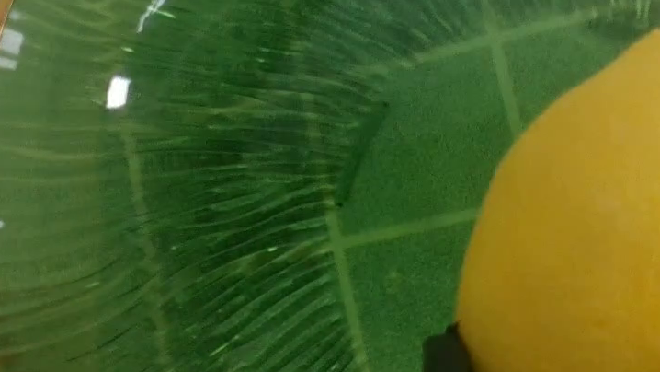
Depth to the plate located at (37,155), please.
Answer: About 18.7 cm.
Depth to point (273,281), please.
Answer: About 20.3 cm.
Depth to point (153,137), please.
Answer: About 20.3 cm.
